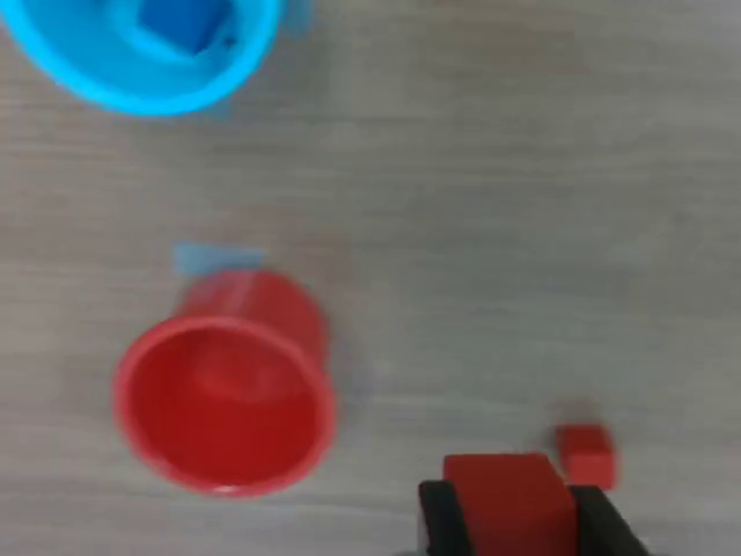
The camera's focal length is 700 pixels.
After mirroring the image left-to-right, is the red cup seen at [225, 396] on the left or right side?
right
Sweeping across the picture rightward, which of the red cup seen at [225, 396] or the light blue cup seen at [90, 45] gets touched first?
the light blue cup
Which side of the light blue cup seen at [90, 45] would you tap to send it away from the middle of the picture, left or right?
right
